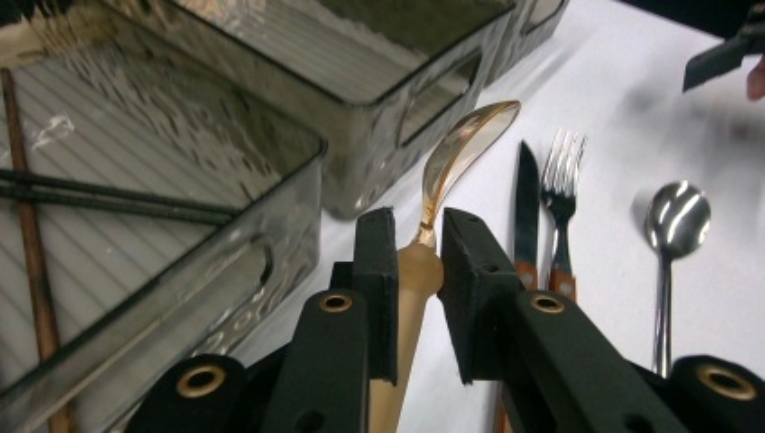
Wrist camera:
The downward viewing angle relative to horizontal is 52°.
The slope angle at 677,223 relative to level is 23°.
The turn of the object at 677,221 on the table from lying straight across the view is 65°.
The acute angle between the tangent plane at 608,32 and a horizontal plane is 0°.
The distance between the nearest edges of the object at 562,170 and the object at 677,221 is 38 millimetres.
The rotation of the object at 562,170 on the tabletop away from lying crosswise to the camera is 68°.
